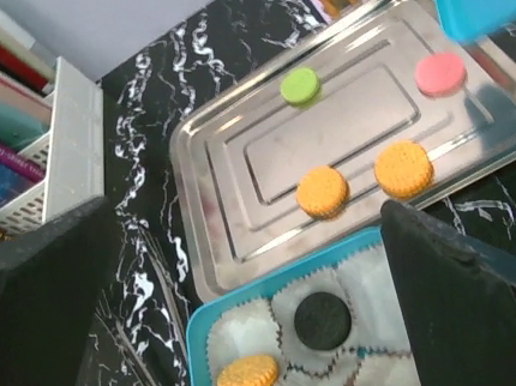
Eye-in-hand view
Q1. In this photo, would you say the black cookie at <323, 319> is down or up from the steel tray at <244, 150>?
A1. Down

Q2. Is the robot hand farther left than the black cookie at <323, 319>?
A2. Yes

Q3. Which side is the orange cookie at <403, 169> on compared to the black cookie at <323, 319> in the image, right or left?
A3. Right

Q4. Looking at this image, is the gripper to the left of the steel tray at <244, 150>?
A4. No

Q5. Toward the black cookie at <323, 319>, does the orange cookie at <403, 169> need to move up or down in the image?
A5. Down

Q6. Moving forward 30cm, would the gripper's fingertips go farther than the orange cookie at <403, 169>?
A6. Yes

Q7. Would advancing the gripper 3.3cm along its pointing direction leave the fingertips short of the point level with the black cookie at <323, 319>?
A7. Yes

